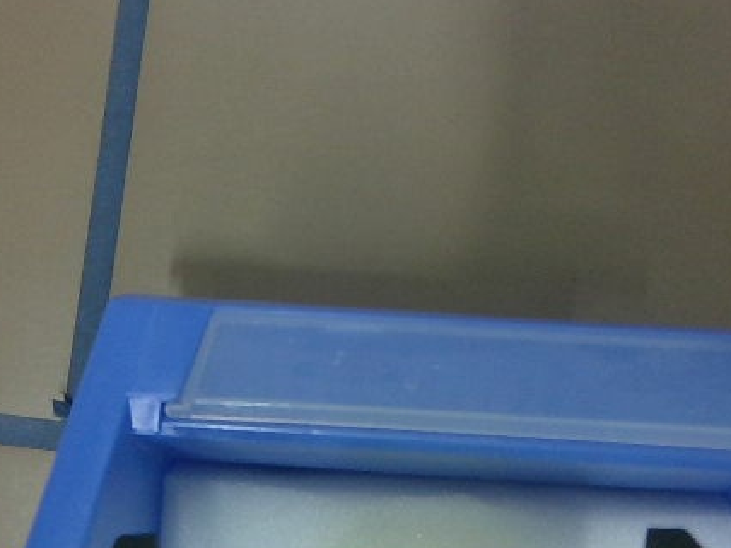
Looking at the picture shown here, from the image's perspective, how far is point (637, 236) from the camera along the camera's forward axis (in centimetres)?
26.8

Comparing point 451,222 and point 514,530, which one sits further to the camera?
point 451,222

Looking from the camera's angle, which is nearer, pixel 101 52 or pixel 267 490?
pixel 267 490

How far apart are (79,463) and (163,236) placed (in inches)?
3.84

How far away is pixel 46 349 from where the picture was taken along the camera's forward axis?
0.868ft

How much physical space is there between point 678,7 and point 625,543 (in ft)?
0.57

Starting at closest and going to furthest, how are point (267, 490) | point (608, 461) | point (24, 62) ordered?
point (608, 461) → point (267, 490) → point (24, 62)

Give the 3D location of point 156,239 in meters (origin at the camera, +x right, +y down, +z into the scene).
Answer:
(-0.071, -0.012, 0.265)

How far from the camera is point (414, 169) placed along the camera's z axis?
267 millimetres

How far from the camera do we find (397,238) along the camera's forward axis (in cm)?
26.7

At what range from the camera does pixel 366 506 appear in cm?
23.0

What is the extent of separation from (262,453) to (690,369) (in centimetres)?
11.6

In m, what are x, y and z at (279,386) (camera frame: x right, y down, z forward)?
(-0.022, 0.029, 0.203)

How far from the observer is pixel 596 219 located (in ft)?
0.88

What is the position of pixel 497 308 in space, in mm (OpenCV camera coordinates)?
(44, 11, 267)

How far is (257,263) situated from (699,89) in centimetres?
15.9

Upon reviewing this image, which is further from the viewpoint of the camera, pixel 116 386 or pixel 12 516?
pixel 12 516

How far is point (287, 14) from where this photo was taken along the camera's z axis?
0.871 ft

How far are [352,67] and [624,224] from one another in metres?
0.10

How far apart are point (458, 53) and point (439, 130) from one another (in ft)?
0.09

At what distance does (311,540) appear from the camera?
230 millimetres

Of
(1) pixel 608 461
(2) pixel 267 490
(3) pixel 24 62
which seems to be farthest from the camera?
(3) pixel 24 62

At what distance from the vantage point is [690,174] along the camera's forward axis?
0.880 feet
